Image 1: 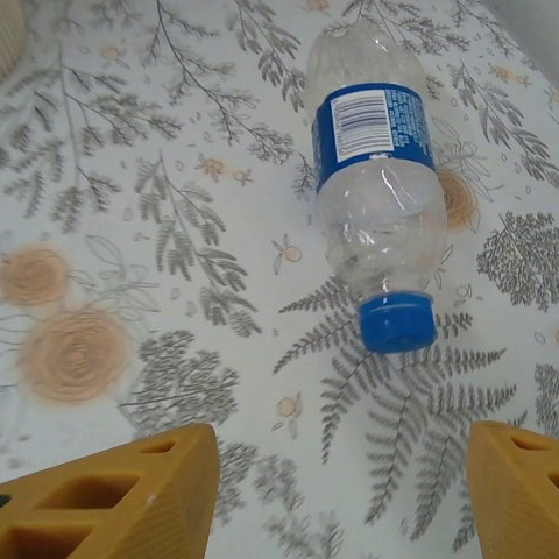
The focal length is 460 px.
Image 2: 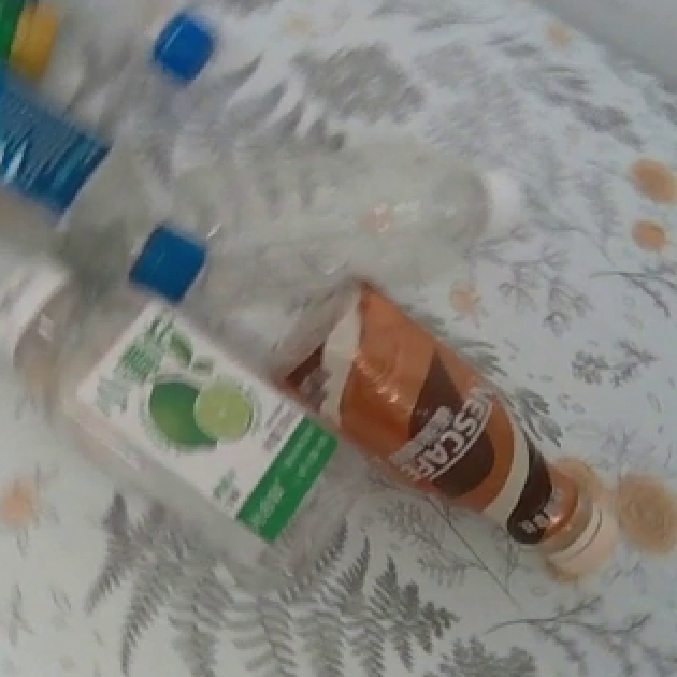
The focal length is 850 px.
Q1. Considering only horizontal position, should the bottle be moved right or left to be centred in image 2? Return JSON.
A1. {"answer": "right"}

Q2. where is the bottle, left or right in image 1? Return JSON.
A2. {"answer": "right"}

